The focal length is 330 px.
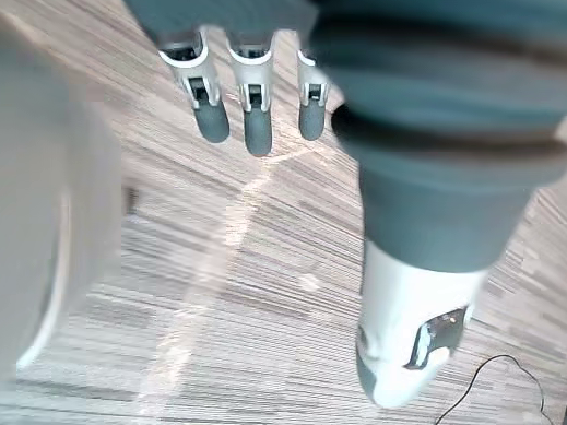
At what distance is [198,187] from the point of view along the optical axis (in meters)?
0.582

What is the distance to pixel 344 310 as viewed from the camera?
76.1cm

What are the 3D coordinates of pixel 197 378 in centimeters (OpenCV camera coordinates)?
(-15.0, 29.2, 59.0)

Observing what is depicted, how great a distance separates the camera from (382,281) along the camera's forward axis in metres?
0.073

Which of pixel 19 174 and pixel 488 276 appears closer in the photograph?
pixel 19 174

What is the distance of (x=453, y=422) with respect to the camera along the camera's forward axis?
995mm

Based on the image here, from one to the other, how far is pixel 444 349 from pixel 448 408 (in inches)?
45.86

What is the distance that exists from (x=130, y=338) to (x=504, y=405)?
4.353 feet

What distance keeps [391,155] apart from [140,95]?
55.6cm

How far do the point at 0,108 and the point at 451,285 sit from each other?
0.689 ft

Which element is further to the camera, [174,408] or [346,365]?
[346,365]

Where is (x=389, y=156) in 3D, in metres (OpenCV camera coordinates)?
(0.020, -0.010, 0.060)

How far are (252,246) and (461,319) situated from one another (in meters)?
0.576

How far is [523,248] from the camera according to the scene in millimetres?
1218

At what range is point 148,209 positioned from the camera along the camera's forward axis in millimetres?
542

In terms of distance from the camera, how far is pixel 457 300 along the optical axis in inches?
2.69

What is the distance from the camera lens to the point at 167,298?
1.838ft

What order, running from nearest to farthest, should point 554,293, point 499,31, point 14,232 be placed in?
point 499,31
point 14,232
point 554,293

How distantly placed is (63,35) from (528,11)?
0.594m

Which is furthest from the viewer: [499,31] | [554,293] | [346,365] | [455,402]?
[554,293]

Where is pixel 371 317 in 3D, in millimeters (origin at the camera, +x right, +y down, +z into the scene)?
(21, 25, 78)

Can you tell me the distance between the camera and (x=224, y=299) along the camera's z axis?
0.612 meters

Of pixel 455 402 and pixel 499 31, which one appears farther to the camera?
pixel 455 402
